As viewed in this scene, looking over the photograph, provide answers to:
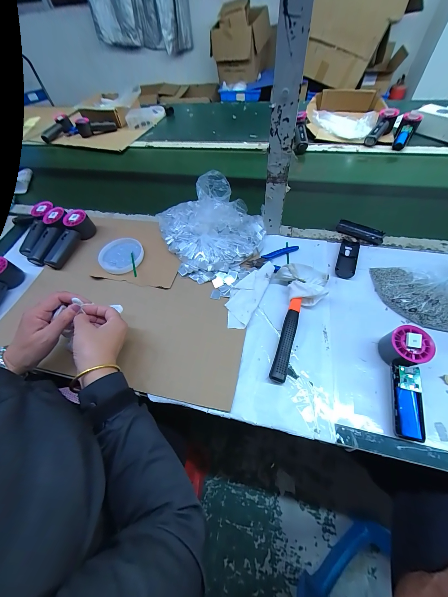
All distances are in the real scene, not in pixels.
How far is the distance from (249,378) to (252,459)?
73.2 centimetres

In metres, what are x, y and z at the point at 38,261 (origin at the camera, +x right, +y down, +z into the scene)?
(-0.450, -0.091, 0.556)

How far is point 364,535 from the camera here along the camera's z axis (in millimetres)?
691

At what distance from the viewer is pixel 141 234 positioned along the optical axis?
590mm

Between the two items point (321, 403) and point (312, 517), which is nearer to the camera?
point (321, 403)

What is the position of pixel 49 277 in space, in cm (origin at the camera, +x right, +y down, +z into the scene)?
(-47.9, -5.8, 63.0)

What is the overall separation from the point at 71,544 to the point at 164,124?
133.0 cm

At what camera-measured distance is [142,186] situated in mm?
828

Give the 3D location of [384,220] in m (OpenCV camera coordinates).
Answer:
(0.484, -0.235, 0.690)

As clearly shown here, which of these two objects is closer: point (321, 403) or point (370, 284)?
point (321, 403)

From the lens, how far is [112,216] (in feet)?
2.156

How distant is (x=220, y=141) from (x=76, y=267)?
0.700 meters

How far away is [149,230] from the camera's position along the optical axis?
607mm

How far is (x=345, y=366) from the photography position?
1.258 feet

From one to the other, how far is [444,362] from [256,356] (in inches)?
11.90

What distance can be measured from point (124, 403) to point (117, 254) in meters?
0.372

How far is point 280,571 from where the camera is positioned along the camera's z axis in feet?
2.458

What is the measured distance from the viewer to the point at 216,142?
86.8 centimetres

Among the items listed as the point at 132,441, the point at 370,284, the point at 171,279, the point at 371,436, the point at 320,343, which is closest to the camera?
the point at 132,441

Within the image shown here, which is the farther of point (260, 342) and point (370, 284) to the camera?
point (370, 284)

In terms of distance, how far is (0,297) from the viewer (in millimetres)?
502

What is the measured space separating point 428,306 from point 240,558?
3.219 feet

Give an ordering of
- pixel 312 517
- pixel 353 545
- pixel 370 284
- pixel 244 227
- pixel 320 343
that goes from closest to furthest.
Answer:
pixel 320 343
pixel 370 284
pixel 244 227
pixel 353 545
pixel 312 517
